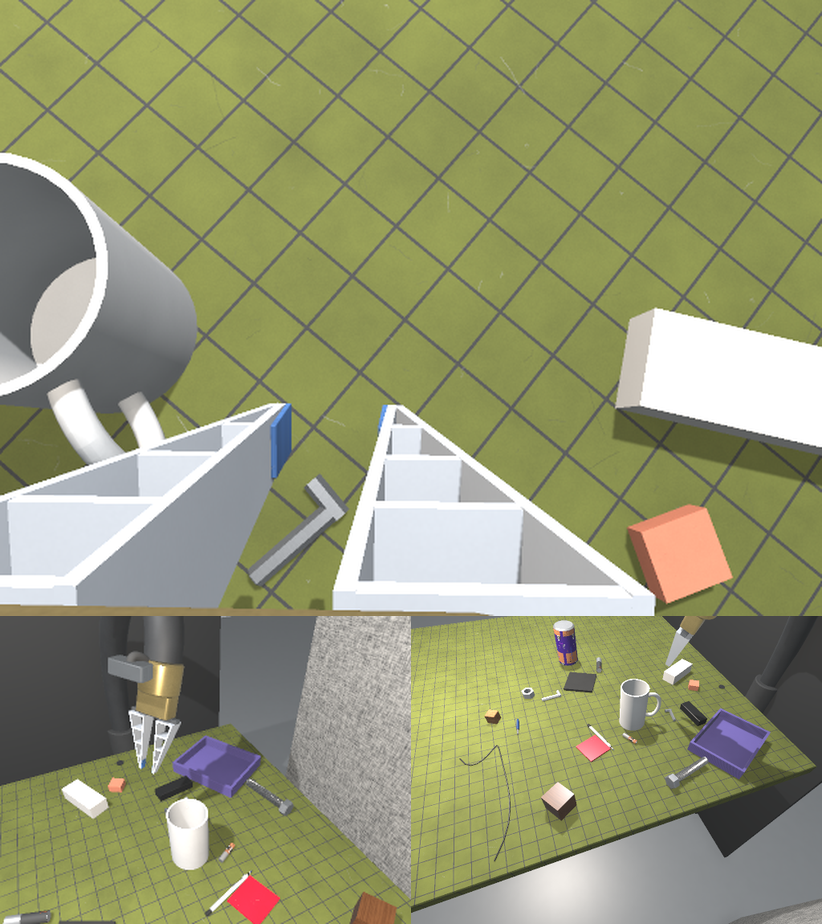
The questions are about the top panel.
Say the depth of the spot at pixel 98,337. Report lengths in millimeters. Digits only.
208
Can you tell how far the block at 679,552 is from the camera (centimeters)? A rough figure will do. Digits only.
30
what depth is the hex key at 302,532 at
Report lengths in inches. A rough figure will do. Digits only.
12
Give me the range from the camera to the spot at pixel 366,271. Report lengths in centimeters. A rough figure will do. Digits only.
32
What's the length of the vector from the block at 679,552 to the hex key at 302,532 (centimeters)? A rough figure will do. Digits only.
16
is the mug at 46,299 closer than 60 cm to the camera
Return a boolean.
true
